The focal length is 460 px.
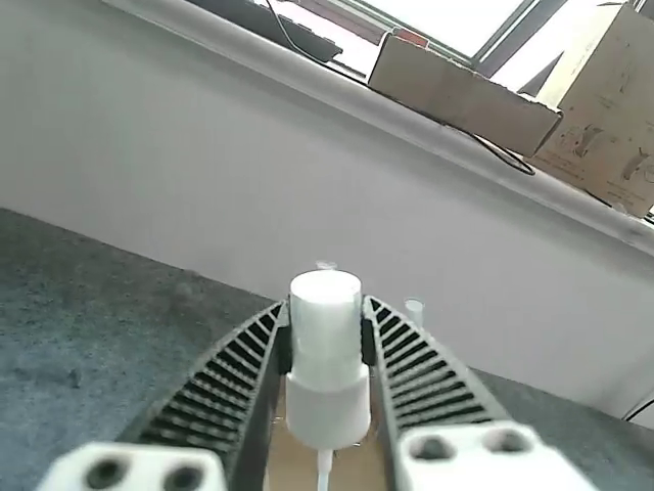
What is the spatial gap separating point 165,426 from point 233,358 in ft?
0.08

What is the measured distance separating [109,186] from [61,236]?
2.86 inches

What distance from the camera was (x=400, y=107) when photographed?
16.46 inches

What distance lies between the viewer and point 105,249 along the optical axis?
503 millimetres

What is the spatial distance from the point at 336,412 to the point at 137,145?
1.394 ft

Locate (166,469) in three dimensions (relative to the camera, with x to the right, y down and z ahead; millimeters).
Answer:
(-25, 34, 71)

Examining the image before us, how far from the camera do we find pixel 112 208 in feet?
1.64

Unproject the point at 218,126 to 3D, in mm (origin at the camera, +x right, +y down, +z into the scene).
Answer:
(-111, -122, 471)

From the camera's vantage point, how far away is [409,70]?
1.324 feet

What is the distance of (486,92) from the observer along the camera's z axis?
408 millimetres

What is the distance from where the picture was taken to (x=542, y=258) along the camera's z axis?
1.835 feet

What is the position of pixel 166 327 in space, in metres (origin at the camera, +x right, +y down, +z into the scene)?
(-0.151, 0.076, 0.432)

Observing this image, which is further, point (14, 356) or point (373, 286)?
point (373, 286)

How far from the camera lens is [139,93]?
45.3cm

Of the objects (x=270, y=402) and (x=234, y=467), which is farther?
(x=270, y=402)

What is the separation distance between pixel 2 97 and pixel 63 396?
0.30 meters

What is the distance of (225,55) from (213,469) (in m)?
0.40

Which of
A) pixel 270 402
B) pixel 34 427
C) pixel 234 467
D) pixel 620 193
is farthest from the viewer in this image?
pixel 620 193

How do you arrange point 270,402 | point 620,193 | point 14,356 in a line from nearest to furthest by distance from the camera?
point 270,402, point 14,356, point 620,193

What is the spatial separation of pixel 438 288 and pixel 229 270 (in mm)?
255

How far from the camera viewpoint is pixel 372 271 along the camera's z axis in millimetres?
554

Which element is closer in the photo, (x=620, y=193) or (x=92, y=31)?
(x=92, y=31)

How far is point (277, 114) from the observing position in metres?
0.47
